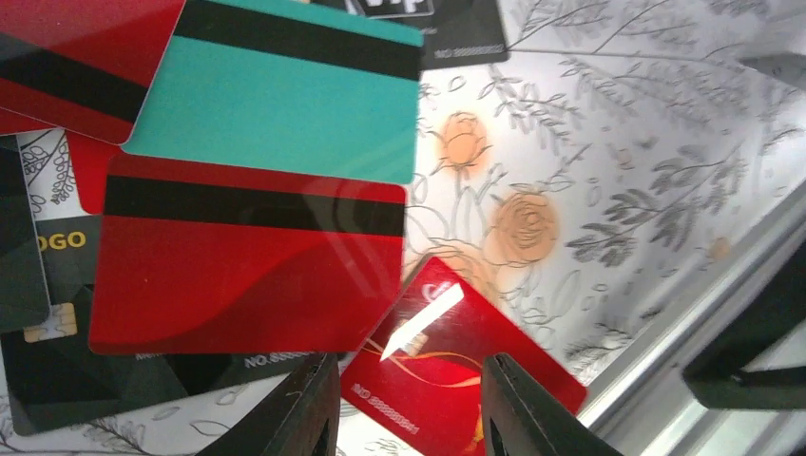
end effector to the teal card @ x=276, y=95 axial	0.058 m.
the teal card @ x=276, y=95 offset from gripper (L/R)	Left: 0.042 m.
gripper line to the teal card @ x=276, y=95, vertical (wrist cam)	Up: 0.055 m.
